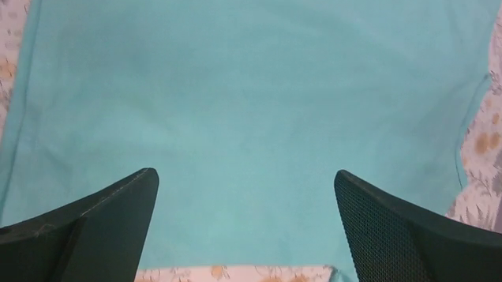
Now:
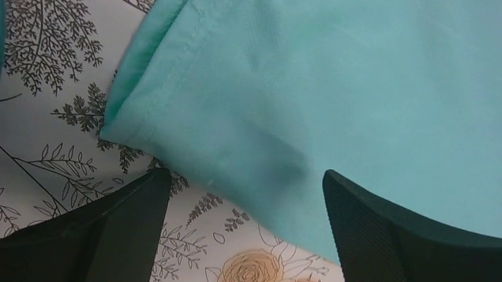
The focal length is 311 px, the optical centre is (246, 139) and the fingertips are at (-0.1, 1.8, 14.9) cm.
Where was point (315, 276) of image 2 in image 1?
[183, 279]
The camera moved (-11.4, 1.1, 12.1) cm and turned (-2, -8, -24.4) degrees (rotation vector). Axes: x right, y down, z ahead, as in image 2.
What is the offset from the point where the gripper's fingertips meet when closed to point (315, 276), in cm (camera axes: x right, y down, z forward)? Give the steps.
Match in image 1: (183, 279)
Lens distortion: small
Corrected for the turn = (183, 279) rotated by (2, 8, 24.4) degrees = (179, 235)
Disparity in x = 179 − 315 = -136 px
Pixels from centre = 179 − 246 = -67 px
Depth = (focal length × move right − pixels from centre × move ahead) / disparity = (311 × (-11.4) − (-67) × 12.1) / (-136) = (-3545.4 − (-810.7)) / (-136) = -2734.7 / (-136) = 20.1 cm
Right of the camera ≈ 4.5 cm
Down from the camera ≈ 9.0 cm
Offset = (right, down, depth) − fingertips = (4.5, 9.0, 20.1) − (-0.1, 1.8, 14.9) = (4.6, 7.2, 5.2) cm
Between the fingers? no
